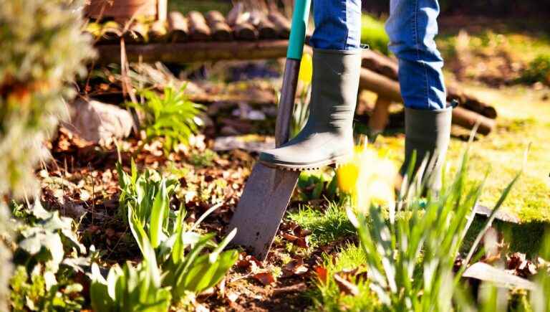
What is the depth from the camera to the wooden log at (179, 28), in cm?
363.9
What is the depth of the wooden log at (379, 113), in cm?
415.2
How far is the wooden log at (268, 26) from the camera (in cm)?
383.2
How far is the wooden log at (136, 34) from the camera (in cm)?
348.4
